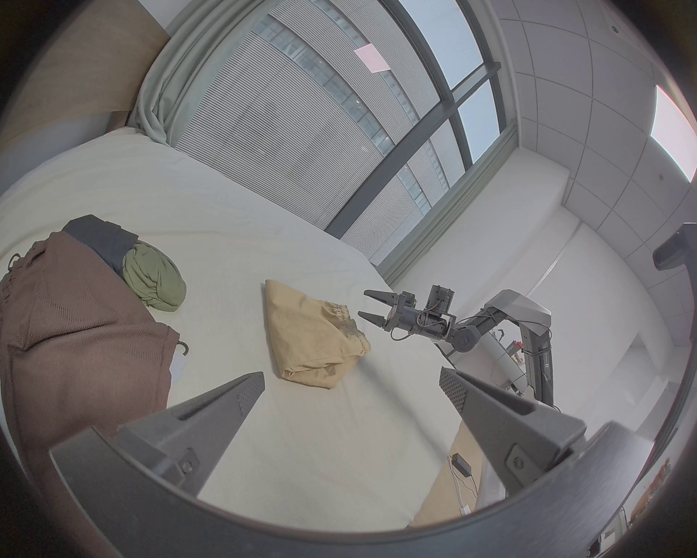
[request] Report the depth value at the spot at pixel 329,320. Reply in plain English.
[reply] Somewhere near 0.480 m.
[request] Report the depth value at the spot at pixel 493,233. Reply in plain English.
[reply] Somewhere near 1.800 m.
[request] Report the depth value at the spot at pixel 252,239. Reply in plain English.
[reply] Somewhere near 0.575 m.
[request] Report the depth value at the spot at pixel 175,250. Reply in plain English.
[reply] Somewhere near 0.308 m.
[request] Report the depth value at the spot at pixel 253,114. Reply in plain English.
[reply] Somewhere near 0.788 m.
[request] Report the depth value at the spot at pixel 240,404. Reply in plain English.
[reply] Somewhere near 0.070 m.
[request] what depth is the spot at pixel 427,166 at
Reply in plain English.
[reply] The spot at pixel 427,166 sits about 1.556 m away.
